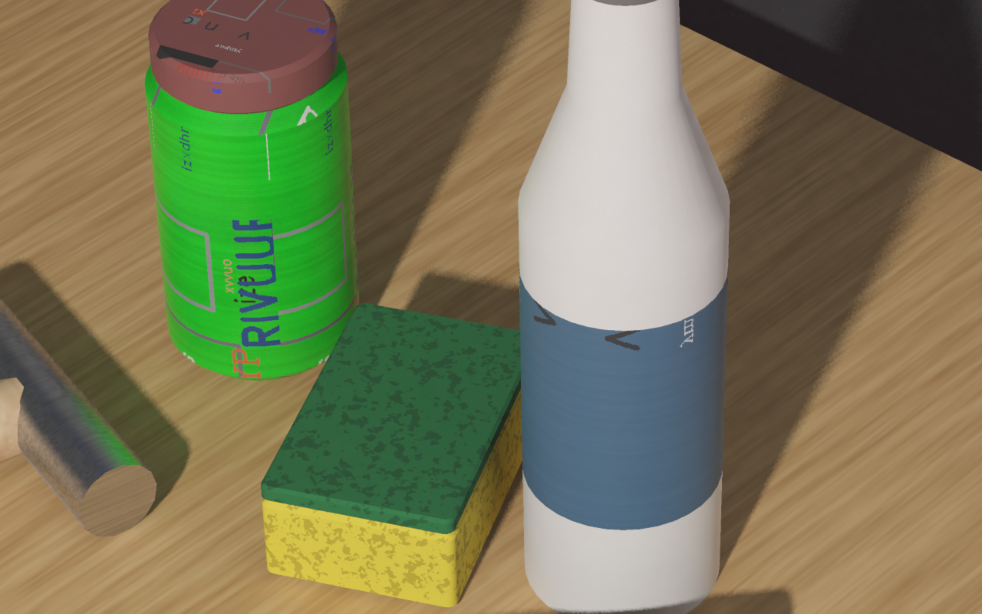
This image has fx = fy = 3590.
1. Looking at this photo, is point column 709, row 243 or point column 921, row 343 farther from where the picture was taken?
My answer is point column 921, row 343.
2. Tell me if the jar at column 252, row 183 is nearer to the camera than 90 inches. (Y/N)
Y
3. In this picture, how far from the camera is point column 309, row 31?
The depth is 44.0 inches.
4. Compute the norm of the vector from point column 309, row 31 to the sponge at column 398, row 457.
Around 5.4 inches.
5. Give me the depth of the sponge at column 398, row 457.
Approximately 42.8 inches.
